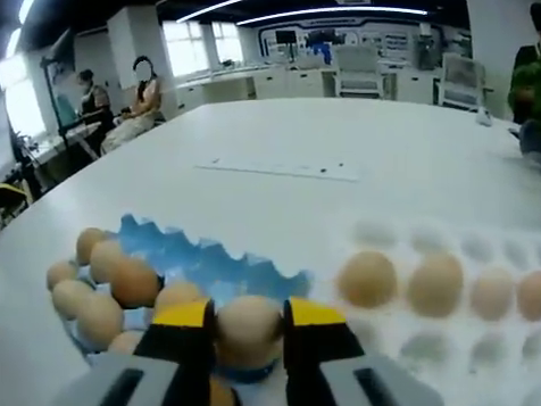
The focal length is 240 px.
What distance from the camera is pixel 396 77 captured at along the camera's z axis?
1859 millimetres

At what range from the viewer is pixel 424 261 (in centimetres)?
13.7

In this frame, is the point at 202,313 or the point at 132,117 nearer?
the point at 202,313

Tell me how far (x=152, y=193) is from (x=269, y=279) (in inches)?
11.08

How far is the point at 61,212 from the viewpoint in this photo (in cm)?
35.7

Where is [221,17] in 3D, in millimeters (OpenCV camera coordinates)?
(-1274, -5219, 5136)

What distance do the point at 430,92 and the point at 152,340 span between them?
2.547 m

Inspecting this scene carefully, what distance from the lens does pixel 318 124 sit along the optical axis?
55.4 cm

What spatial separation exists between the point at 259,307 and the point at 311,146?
0.384m

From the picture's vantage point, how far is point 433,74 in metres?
1.743

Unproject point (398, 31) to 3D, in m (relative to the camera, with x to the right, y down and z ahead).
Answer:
(3.886, -4.855, 4.858)

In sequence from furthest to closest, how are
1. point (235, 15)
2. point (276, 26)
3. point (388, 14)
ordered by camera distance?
point (276, 26) → point (235, 15) → point (388, 14)

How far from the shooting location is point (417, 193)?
27.9 centimetres

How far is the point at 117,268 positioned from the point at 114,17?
16.492ft

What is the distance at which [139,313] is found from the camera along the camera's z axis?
138 millimetres

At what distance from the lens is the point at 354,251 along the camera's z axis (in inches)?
7.16

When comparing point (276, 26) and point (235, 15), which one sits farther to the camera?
point (276, 26)
